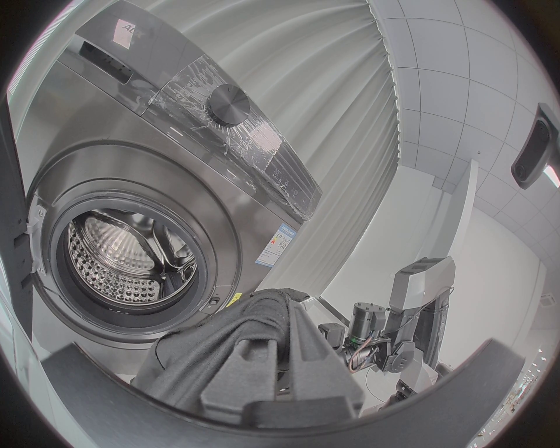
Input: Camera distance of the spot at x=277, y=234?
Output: Maybe 33.9 centimetres.
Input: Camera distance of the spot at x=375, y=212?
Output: Maybe 233.7 centimetres.
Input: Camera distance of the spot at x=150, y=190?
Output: Maybe 16.8 centimetres.
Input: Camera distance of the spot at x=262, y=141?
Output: Maybe 22.5 centimetres.
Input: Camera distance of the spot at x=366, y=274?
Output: Maybe 213.2 centimetres.
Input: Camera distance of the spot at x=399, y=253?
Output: Maybe 196.1 centimetres.
